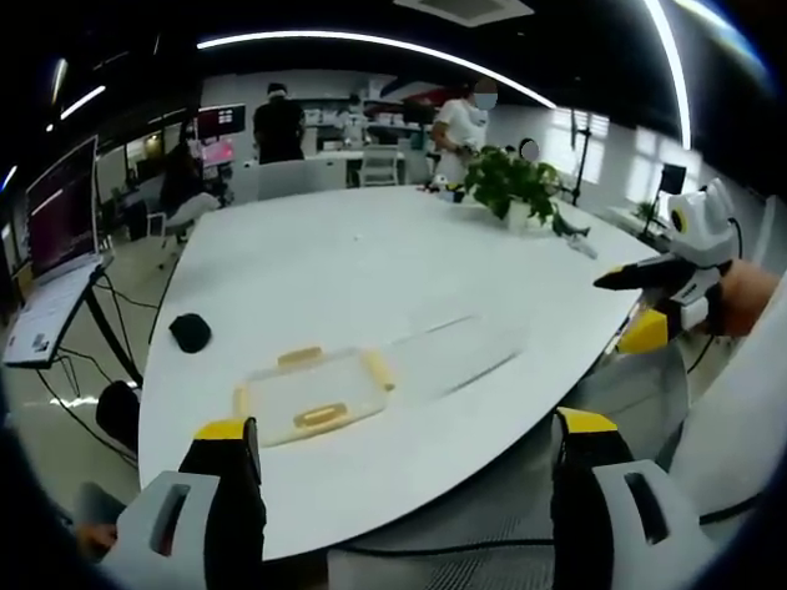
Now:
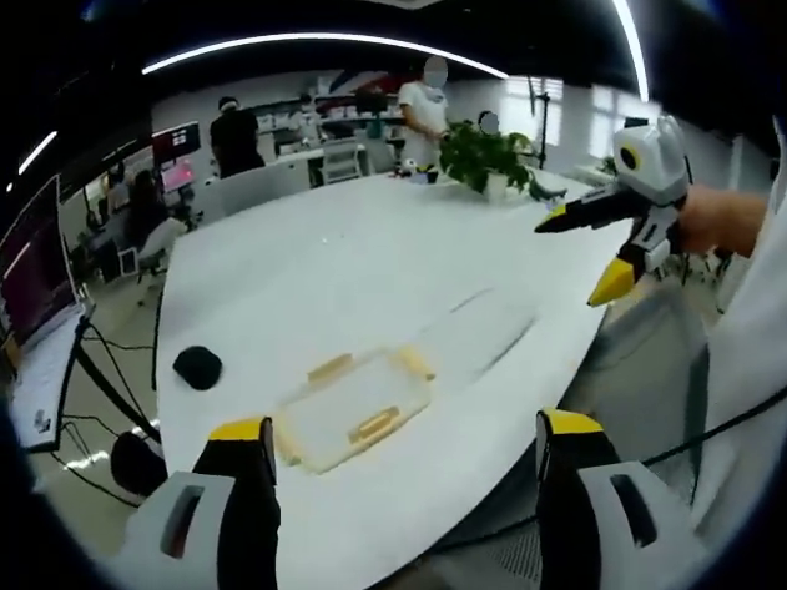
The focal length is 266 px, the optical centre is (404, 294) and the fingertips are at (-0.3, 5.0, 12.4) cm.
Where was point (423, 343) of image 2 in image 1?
[392, 354]
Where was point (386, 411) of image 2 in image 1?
[333, 405]
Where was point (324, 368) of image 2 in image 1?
[293, 356]
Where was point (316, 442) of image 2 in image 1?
[268, 419]
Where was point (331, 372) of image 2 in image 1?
[299, 360]
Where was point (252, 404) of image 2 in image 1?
[227, 374]
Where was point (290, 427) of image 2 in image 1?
[249, 400]
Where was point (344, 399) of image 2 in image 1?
[305, 388]
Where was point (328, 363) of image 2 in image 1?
[297, 352]
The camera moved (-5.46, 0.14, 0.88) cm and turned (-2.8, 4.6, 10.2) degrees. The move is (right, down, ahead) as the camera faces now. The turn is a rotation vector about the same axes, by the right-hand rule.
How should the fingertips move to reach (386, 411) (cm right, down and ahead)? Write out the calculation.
Match in image 1: (333, 405)
Lens distortion: small
With the camera's turn undone = (333, 405) rotated by (2.8, -4.6, -10.2) degrees = (331, 405)
Shift in x = 331 - 386 = -55 px
Pixels from centre = 331 - 404 = -73 px
Depth = (focal length · move right - pixels from centre · move ahead) / shift = (266 · (-5.46) - (-73) · 0.88) / (-55) = (-1452.36 - (-64.24)) / (-55) = -1388.12 / (-55) = 25.2 cm
Right of the camera ≈ -1.9 cm
Down from the camera ≈ 11.9 cm
Offset = (right, down, depth) - fingertips = (-1.9, 11.9, 25.2) - (-0.3, 5.0, 12.4) = (-1.6, 6.9, 12.8) cm
Between the fingers? no
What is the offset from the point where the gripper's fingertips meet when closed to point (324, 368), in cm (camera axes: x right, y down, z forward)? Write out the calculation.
Match in image 1: (293, 356)
Lens distortion: too large to triangulate
Depth by eye ≈ 30.1 cm
Right of the camera ≈ -9.6 cm
Down from the camera ≈ 8.9 cm
Offset = (right, down, depth) - fingertips = (-9.6, 8.9, 30.1) - (-0.3, 5.0, 12.4) = (-9.3, 3.9, 17.7) cm
Between the fingers? no
